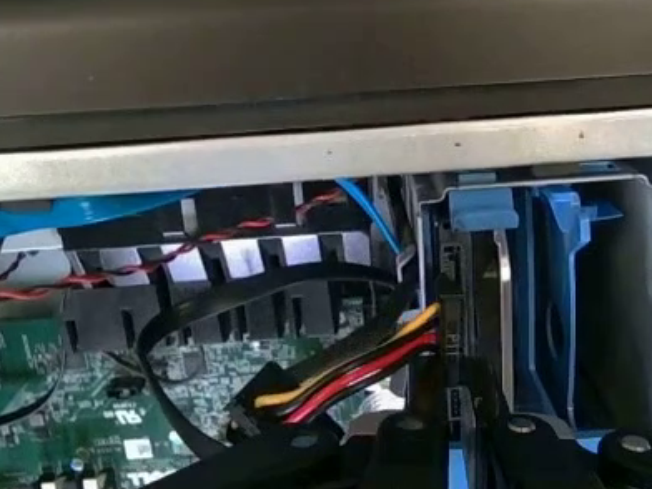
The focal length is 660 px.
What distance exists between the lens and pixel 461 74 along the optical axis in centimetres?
13.4

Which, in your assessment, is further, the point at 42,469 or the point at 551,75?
the point at 42,469

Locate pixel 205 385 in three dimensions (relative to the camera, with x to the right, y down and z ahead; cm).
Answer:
(-5.9, 6.9, 33.9)

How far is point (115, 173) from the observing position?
14.9 cm

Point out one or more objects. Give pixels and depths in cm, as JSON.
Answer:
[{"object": "disk", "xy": [481, 290], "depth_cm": 17.1}]

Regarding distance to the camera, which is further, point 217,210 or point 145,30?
point 217,210

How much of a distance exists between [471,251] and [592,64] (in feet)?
0.188

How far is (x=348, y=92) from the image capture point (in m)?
0.137

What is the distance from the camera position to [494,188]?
0.159 m

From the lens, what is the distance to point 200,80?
0.139 meters

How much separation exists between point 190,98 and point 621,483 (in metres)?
0.108

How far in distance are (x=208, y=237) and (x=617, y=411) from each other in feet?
0.488

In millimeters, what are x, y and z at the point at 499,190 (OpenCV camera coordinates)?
(43, -13, 159)

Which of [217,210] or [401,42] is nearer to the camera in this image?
[401,42]

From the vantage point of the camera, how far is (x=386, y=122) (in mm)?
140

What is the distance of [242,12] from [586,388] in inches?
7.08

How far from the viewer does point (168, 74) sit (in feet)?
0.456

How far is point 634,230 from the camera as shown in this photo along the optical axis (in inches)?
7.62
